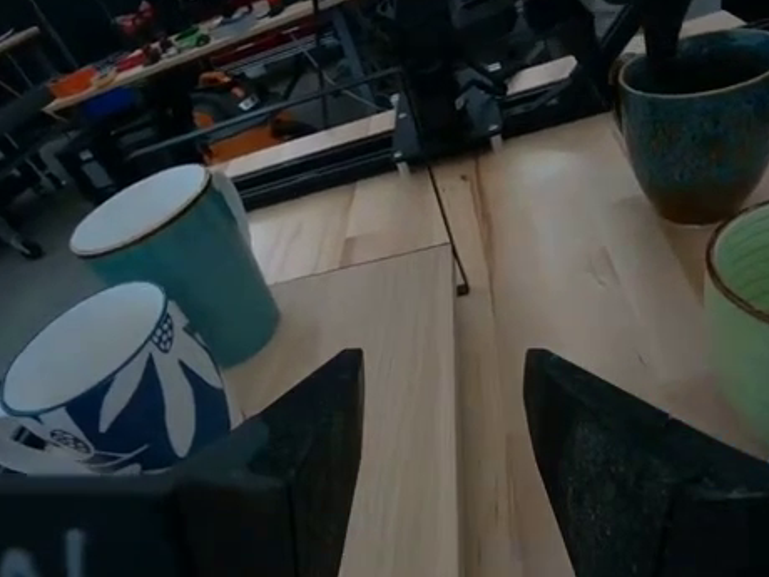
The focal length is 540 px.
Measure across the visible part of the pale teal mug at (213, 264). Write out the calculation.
Actual span ≈ 13.1 cm
Edge pixels: (117, 194), (278, 312)
Apparent span = √((278 - 117)² + (312 - 194)²) = 200 px
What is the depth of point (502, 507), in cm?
27.8
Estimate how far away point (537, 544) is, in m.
0.258
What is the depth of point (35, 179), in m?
3.846
